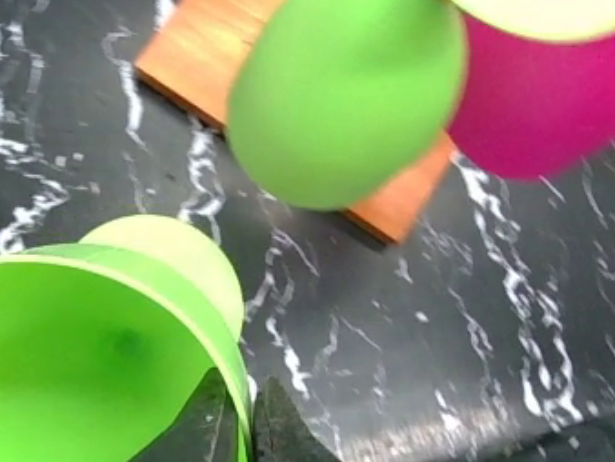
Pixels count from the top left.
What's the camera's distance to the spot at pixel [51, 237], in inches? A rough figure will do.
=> Approximately 18 in.
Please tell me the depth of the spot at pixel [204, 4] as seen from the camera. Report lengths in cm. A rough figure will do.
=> That's 48 cm.
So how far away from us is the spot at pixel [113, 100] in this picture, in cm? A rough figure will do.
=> It's 48 cm away.
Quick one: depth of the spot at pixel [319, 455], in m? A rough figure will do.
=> The spot at pixel [319, 455] sits about 0.09 m away.
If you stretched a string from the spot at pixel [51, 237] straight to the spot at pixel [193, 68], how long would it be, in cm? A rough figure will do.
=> Around 14 cm.
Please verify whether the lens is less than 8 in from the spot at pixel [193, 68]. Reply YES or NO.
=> NO.
